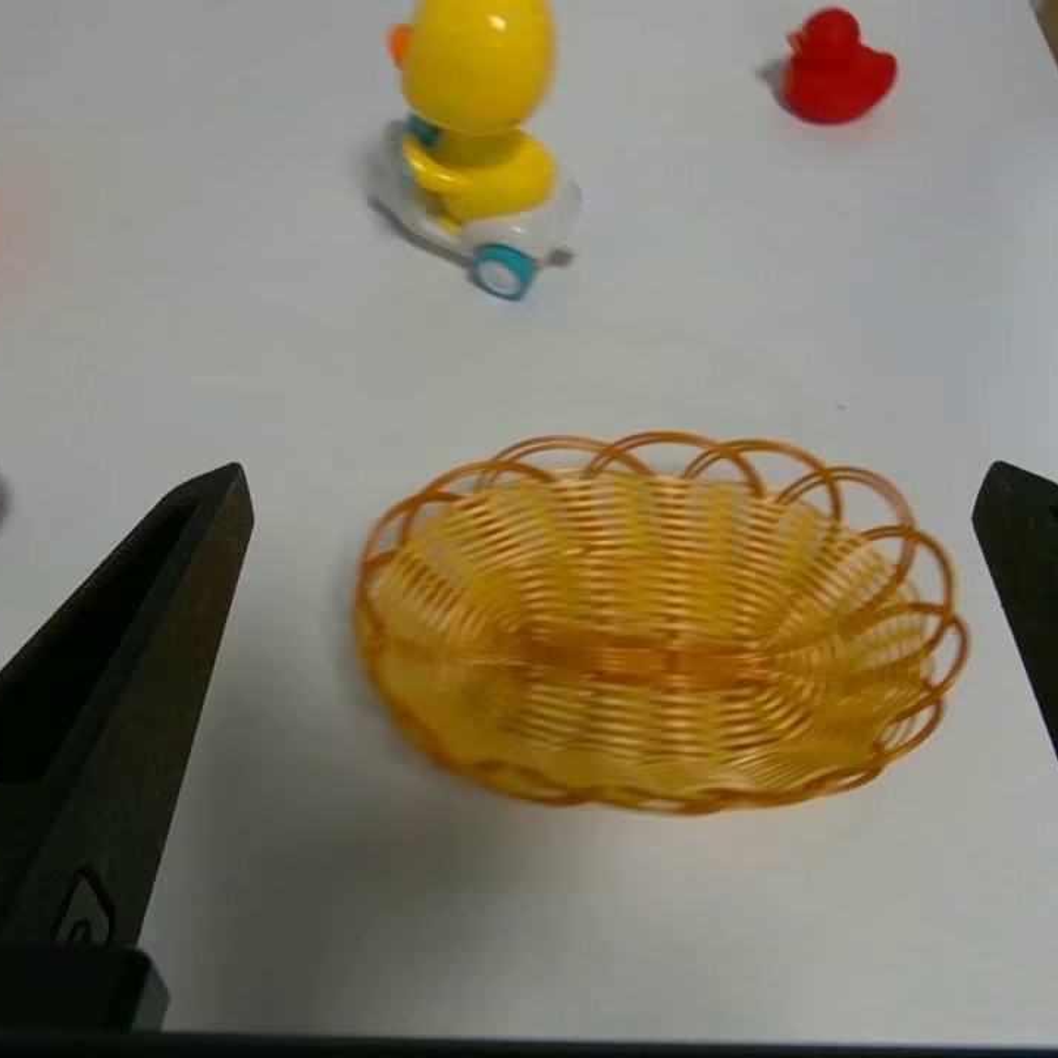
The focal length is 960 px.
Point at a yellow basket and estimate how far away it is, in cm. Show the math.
Location: (661, 625)
Edges: (354, 598), (968, 646)
Apparent span = sqrt((968 - 354)^2 + (646 - 598)^2) = 616 px
Actual span ≈ 20.9 cm
Depth = focal length * actual span / apparent span = 960 * 20.9 / 616 = 32.6 cm
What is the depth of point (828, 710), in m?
0.289
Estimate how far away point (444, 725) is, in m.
0.283
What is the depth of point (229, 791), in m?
0.308
